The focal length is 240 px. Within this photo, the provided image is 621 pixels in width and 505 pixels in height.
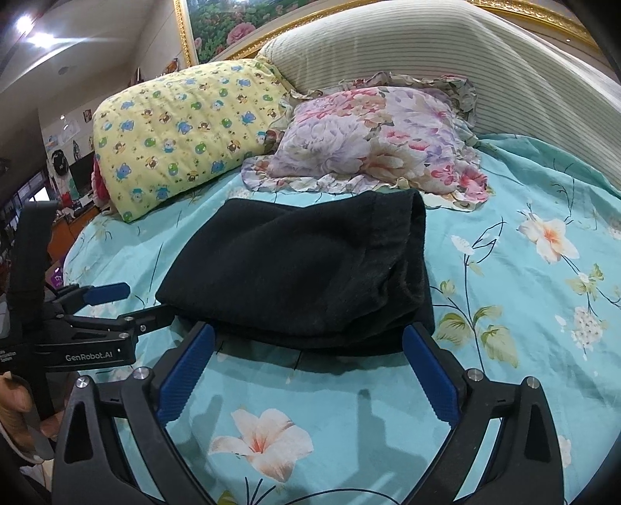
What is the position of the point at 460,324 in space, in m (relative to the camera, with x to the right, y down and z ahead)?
(0.127, 0.057, 0.167)

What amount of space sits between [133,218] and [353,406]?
1.711 ft

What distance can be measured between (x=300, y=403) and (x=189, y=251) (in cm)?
17.8

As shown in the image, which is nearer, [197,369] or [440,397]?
[440,397]

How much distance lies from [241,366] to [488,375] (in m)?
0.20

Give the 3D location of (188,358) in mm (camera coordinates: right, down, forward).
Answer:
(-51, 42, 84)

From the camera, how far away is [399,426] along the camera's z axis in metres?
0.12

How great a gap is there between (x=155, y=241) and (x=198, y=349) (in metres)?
0.37

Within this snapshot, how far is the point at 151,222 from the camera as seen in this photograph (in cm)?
42.1

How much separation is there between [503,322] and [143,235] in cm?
56.4

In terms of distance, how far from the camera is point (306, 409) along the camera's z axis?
14.6 cm

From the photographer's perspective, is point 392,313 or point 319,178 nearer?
point 392,313

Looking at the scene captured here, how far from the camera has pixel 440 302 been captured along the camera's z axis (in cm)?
19.0

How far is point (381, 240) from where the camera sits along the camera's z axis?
0.513 feet

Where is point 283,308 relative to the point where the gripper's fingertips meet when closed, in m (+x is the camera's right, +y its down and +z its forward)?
(-0.019, -0.001, 0.031)

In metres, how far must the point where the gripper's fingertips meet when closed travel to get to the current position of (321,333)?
0.03

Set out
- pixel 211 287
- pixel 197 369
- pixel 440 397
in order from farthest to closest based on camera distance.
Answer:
pixel 211 287
pixel 197 369
pixel 440 397

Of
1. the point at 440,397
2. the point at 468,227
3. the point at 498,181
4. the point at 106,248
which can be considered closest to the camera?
the point at 440,397

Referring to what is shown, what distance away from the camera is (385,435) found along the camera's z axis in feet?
0.39

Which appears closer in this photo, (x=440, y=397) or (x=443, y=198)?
(x=440, y=397)

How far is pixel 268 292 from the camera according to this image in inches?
6.53

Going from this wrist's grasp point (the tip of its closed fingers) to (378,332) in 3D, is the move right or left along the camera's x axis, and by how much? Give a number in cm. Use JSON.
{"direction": "right", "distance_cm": 4.3}

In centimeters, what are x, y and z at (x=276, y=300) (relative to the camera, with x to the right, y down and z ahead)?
(-2.3, 3.0, 16.2)

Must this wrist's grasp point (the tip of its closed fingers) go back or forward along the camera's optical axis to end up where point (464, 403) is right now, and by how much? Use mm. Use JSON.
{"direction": "back", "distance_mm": 71}

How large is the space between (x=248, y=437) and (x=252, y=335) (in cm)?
8.1

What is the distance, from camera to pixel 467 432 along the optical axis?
4.2 centimetres

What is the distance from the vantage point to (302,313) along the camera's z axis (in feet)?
0.52
